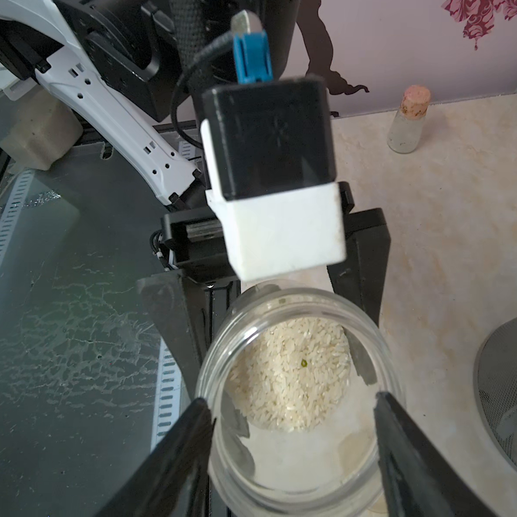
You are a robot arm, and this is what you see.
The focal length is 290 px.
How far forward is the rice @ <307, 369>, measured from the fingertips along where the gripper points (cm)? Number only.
4.8
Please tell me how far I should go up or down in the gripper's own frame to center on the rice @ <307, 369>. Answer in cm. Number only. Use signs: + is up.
-3.5
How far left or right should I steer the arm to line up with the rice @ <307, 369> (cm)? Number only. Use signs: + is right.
0.7
